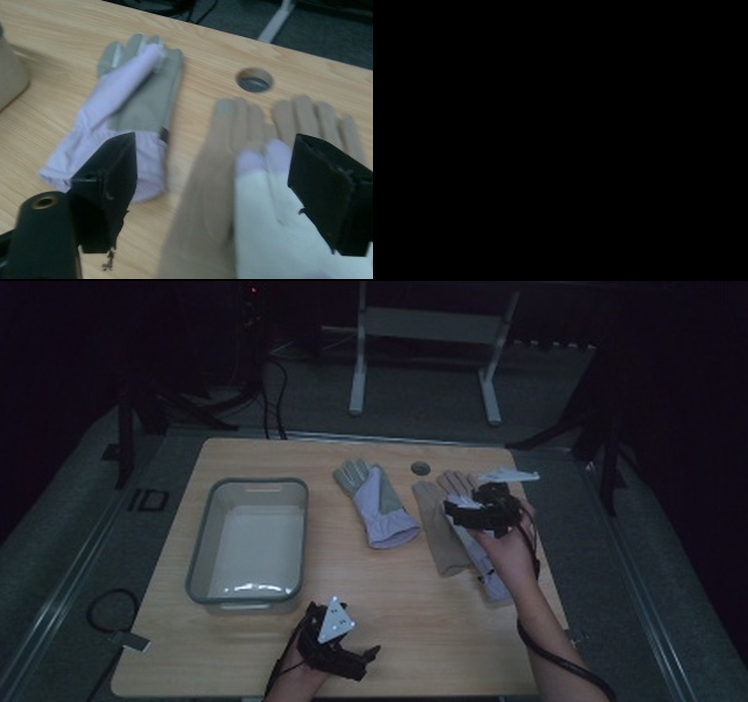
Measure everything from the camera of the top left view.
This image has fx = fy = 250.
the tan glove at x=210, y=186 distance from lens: 25 centimeters.
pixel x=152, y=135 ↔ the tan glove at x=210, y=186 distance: 8 centimeters.
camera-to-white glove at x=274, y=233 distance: 18 centimeters.
